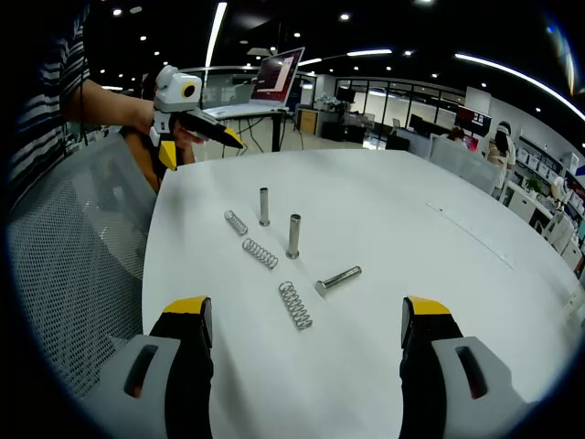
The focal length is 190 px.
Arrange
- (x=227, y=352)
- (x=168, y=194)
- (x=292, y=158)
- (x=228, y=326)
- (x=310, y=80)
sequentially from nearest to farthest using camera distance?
1. (x=227, y=352)
2. (x=228, y=326)
3. (x=168, y=194)
4. (x=292, y=158)
5. (x=310, y=80)

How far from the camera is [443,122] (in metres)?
3.511

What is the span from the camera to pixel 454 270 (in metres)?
0.225

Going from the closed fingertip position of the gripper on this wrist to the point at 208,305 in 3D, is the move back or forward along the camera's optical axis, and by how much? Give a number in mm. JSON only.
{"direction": "back", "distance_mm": 23}

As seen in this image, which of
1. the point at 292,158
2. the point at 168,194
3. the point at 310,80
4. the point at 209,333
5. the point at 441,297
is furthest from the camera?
the point at 310,80

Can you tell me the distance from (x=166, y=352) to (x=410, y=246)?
12.66 inches

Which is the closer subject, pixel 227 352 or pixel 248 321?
pixel 227 352

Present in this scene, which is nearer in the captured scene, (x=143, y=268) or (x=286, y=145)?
(x=143, y=268)

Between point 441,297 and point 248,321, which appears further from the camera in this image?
point 441,297

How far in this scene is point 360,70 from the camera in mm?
4424

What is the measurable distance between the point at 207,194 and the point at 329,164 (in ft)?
1.239

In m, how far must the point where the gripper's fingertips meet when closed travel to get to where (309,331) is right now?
0.053

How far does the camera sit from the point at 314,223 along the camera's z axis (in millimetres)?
307

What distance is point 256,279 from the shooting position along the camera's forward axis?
0.674 feet

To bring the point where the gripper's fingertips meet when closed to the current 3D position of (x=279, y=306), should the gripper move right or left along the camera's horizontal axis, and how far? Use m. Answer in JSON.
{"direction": "left", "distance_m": 0.024}

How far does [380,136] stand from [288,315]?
5.401 metres

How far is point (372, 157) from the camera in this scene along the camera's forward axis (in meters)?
0.736

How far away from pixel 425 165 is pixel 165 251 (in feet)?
3.424

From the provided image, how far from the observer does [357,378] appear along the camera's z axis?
116 mm

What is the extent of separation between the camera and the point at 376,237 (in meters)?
0.286

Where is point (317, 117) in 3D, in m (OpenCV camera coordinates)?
(0.486, -2.673, 4.672)

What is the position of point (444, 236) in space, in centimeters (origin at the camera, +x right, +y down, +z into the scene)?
(28.5, 3.6, 30.1)

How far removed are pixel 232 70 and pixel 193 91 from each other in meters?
5.741

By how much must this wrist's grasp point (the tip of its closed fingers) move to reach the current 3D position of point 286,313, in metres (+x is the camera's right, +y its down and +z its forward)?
(-0.017, 0.031, 0.047)

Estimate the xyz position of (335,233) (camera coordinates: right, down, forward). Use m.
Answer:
(0.055, 0.024, 0.288)

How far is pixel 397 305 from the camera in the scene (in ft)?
0.597

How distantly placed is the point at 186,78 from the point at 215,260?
10.34 inches
